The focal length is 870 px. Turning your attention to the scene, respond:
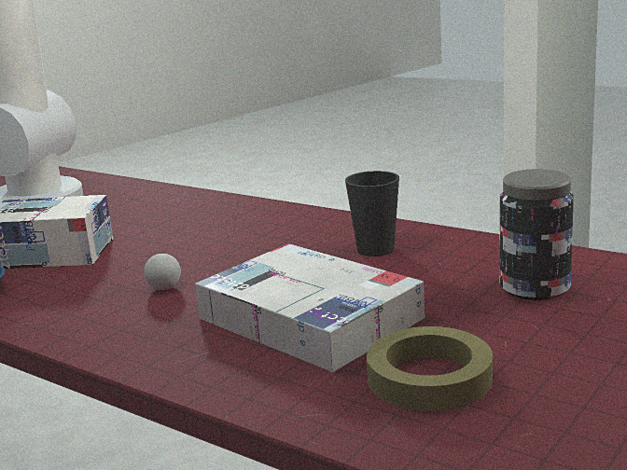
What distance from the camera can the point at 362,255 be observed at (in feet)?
3.524

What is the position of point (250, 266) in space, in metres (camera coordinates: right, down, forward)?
(-0.069, 0.034, 0.952)

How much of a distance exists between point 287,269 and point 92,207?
33.0 centimetres

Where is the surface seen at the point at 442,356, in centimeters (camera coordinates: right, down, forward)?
(12.1, 11.4, 81.3)

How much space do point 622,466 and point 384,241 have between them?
0.470 meters

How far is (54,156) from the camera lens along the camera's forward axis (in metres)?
1.324

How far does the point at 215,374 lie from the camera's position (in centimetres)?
81.6

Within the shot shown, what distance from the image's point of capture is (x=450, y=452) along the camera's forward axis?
0.673 meters

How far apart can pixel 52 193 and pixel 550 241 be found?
76.7 cm

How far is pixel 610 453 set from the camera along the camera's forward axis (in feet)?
2.158

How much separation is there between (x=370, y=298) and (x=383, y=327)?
0.030m

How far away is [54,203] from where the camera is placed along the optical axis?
1.153 m

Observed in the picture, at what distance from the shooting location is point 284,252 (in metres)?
0.985

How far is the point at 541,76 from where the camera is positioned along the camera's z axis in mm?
2238

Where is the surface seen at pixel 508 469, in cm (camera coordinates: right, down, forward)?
(14.5, 17.5, 64.8)

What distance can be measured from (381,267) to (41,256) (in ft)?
1.436

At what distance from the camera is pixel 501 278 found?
938mm
